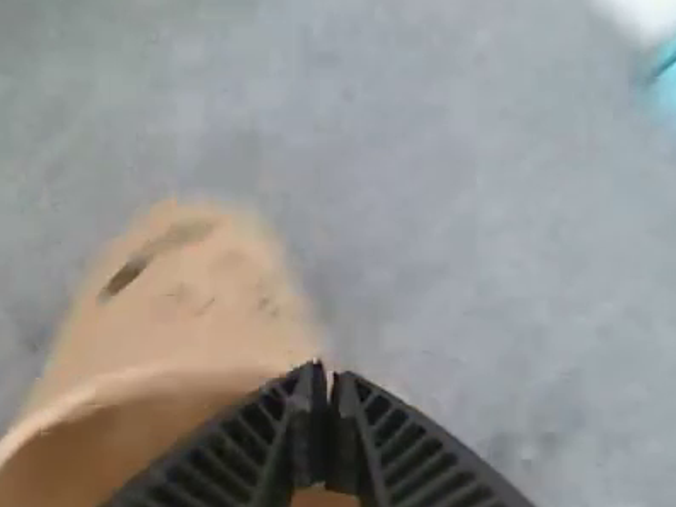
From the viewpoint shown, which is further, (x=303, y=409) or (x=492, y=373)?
(x=492, y=373)

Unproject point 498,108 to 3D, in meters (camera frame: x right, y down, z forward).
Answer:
(0.068, -0.062, 0.325)

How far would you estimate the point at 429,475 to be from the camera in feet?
0.34

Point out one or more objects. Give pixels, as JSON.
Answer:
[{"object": "loose paper cup", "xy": [189, 303]}]

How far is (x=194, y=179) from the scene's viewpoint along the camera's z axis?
0.772 ft

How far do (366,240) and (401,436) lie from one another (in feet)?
0.52

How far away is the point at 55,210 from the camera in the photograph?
0.21m

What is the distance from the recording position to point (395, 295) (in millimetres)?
268

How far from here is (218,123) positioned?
24.5 centimetres

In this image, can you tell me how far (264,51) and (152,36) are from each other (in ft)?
0.13

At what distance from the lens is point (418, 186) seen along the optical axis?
0.29 m

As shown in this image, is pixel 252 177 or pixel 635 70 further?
pixel 635 70

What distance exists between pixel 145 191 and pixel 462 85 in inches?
5.83

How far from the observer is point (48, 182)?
21.1cm

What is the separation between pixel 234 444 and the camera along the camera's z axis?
0.353ft

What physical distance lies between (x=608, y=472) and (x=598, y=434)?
1.6 cm

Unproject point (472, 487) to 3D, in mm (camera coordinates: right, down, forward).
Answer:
(17, 31, 99)

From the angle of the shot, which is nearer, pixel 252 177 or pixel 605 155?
pixel 252 177
